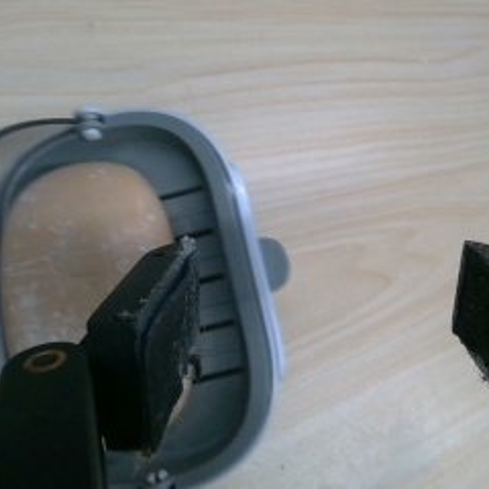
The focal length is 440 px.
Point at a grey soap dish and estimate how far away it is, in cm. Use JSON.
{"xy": [147, 139], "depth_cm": 15.9}
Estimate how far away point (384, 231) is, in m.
0.254
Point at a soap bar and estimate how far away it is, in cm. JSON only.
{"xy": [86, 223], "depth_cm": 13.6}
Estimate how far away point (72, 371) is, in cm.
6.3
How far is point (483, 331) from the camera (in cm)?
8.9
